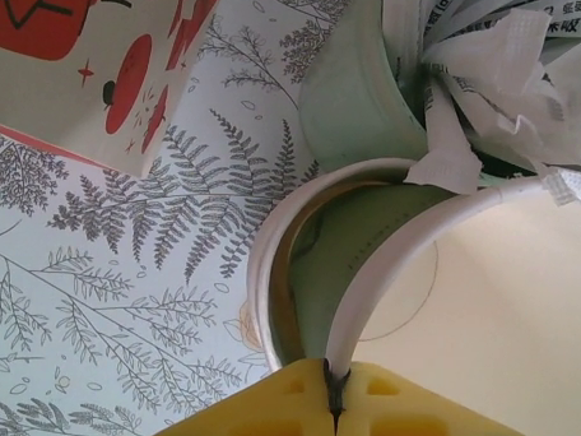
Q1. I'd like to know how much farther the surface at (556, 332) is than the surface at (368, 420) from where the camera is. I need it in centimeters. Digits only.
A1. 6

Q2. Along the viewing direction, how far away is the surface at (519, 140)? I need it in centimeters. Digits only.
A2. 11

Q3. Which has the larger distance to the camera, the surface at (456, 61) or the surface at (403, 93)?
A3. surface at (403, 93)

